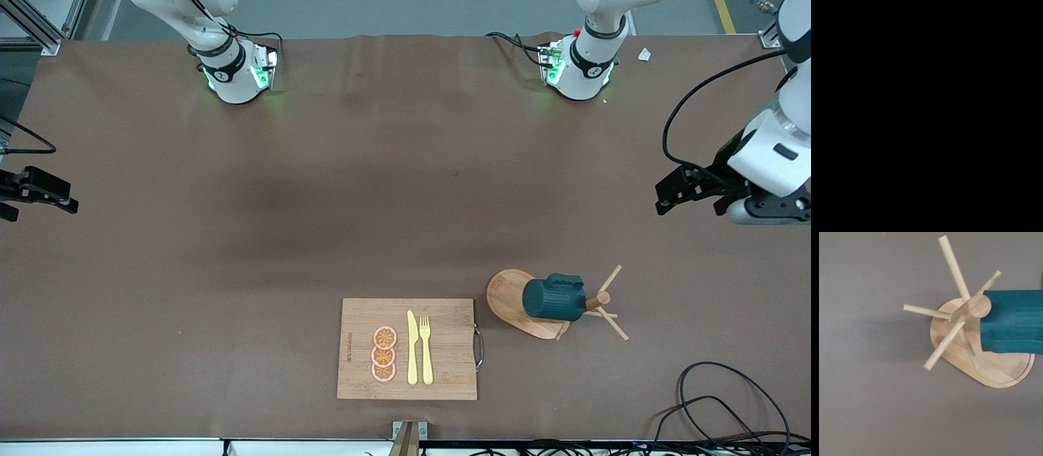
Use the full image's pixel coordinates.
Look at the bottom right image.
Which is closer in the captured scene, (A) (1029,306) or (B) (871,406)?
(A) (1029,306)

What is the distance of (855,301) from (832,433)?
0.891ft

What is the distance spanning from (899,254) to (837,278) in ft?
0.43

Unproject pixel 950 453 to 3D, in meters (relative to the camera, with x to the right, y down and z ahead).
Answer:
(0.040, 0.224, 0.604)

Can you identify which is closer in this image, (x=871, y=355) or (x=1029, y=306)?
(x=1029, y=306)

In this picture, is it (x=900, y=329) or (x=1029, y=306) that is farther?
(x=900, y=329)

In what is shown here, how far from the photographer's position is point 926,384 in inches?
23.74

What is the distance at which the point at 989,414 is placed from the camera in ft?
2.00

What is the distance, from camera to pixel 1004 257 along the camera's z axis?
24.07 inches

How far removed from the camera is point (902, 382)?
1.971 ft

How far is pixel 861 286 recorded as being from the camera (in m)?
0.60

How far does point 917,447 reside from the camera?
0.60 m

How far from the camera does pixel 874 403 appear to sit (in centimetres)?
59.8

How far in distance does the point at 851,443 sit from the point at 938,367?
0.772 feet

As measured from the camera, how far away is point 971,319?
339 millimetres

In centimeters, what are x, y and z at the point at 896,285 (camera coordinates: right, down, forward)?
(-6.9, -11.6, 60.1)

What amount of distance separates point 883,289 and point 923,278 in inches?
3.19
